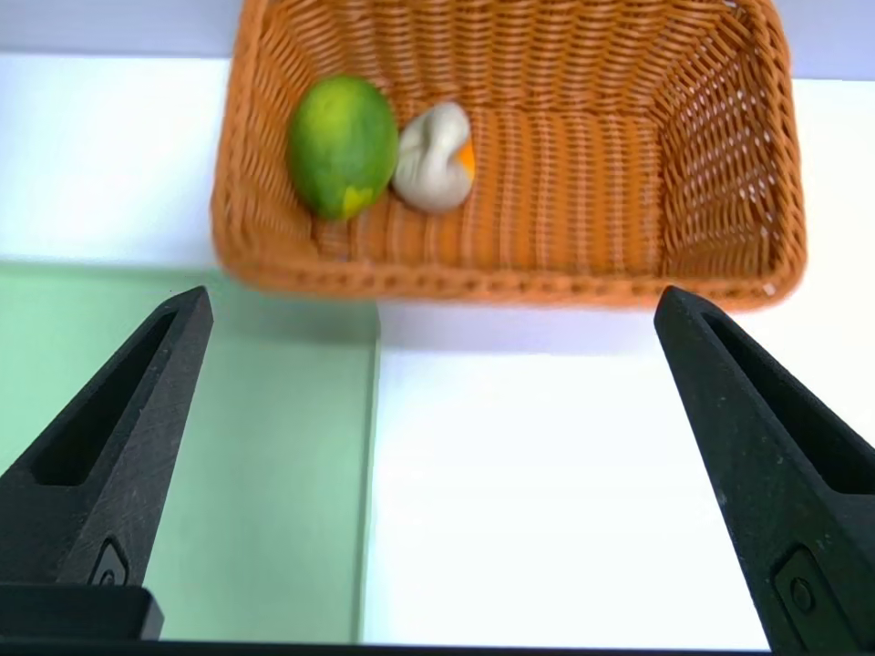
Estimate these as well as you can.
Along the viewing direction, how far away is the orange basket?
Looks like 14.9in.

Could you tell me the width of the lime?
The lime: about 2.5in.

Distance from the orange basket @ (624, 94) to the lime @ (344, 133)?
roughly 7.4in

